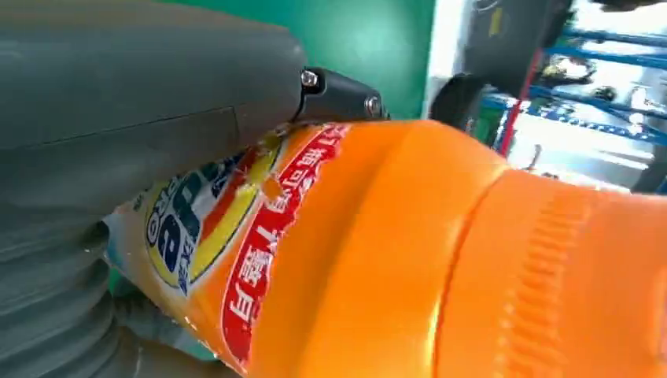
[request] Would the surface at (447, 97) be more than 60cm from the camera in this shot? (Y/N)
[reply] Y
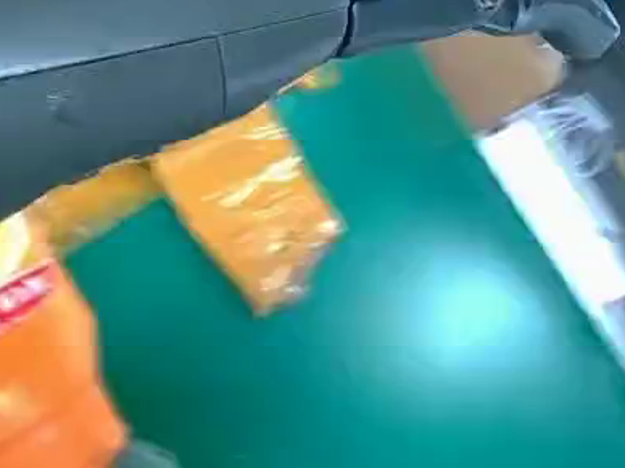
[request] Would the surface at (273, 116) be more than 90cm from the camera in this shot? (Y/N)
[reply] N
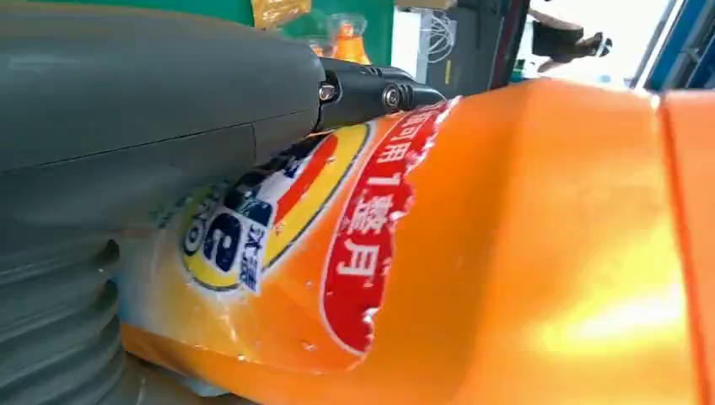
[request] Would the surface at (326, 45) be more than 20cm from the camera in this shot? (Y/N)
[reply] Y
